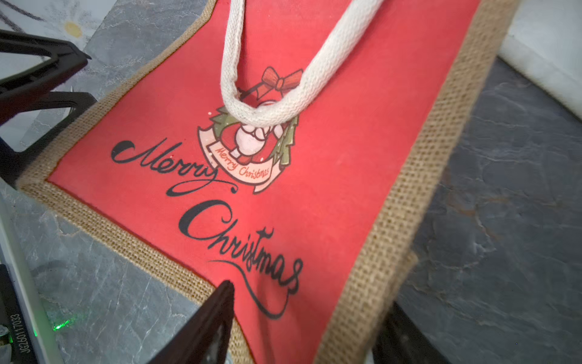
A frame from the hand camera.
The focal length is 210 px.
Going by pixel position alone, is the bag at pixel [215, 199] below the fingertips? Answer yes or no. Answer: no
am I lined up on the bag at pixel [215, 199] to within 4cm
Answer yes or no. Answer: no
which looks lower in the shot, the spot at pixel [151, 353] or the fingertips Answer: the spot at pixel [151, 353]
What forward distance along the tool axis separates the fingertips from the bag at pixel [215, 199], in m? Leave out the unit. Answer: 0.057
